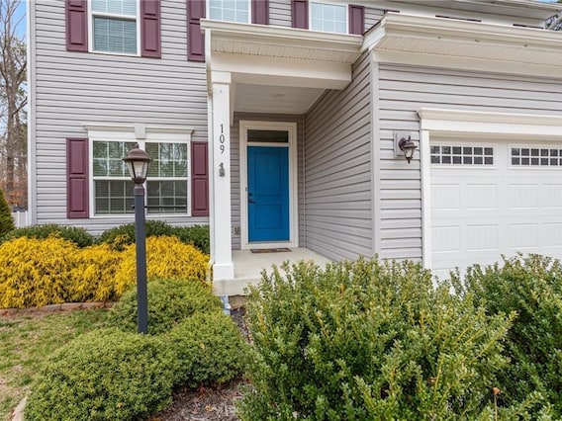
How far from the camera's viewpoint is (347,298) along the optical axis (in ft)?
4.83

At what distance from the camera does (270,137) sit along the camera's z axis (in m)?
6.08

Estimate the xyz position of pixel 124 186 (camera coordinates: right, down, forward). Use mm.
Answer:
(-2849, -443, 5737)

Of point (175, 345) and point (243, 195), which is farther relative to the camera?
point (243, 195)

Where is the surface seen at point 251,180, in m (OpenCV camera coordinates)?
(-0.56, -0.58, 6.03)

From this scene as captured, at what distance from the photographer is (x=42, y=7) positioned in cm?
533

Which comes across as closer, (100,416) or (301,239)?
(100,416)

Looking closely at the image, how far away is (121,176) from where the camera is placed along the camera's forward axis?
5.71m

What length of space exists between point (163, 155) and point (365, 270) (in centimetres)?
497

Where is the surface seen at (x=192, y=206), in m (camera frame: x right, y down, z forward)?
(-1.66, -0.09, 5.91)

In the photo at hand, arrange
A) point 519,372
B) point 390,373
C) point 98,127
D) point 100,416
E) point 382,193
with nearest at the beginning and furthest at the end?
1. point 390,373
2. point 519,372
3. point 100,416
4. point 382,193
5. point 98,127

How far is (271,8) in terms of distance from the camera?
6.04 meters

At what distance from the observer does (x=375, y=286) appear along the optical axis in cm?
165

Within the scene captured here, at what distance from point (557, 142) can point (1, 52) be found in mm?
13910

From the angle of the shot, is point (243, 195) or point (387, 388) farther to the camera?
point (243, 195)

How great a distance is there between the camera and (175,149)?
5889 millimetres

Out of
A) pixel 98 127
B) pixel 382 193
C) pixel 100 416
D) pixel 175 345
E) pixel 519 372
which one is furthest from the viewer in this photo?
pixel 98 127

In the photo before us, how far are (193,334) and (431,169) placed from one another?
3363 mm

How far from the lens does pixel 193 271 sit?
410 cm

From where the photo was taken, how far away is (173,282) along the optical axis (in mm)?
3440

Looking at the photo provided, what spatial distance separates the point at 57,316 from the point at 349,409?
4.05 meters

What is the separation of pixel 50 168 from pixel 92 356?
474 centimetres

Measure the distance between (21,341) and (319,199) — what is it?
4258 millimetres
